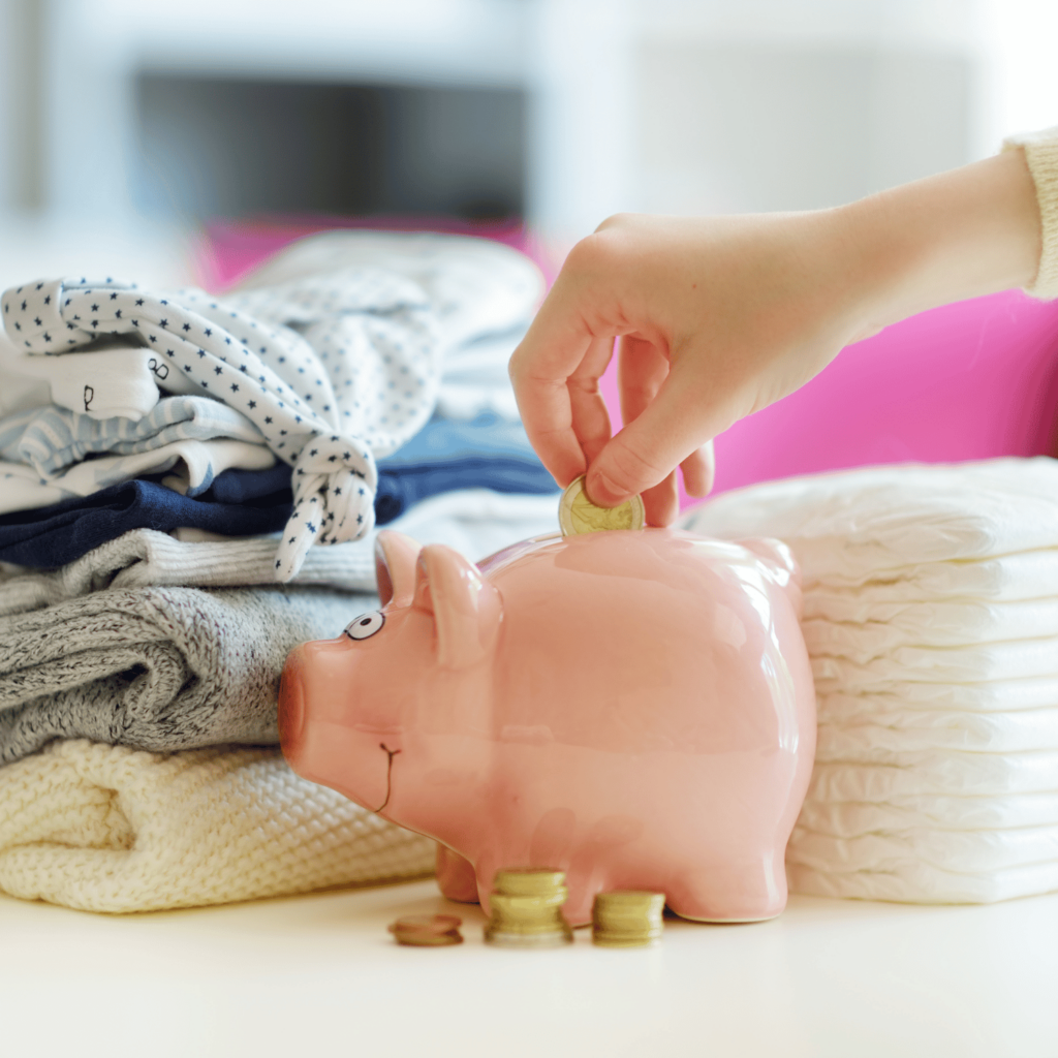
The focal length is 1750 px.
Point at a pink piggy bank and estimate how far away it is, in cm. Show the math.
Position in the image: (576, 715)
Edge pixels: (283, 681), (812, 741)
Span in the image = sqrt((812 - 283)**2 + (741 - 681)**2) = 532 px
Real span ~ 14.5 cm
Depth = focal length * real span / span in the image = 1750 * 14.5 / 532 = 47.7 cm
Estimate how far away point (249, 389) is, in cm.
51.7
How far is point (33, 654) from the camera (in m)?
0.491
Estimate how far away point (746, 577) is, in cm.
49.3
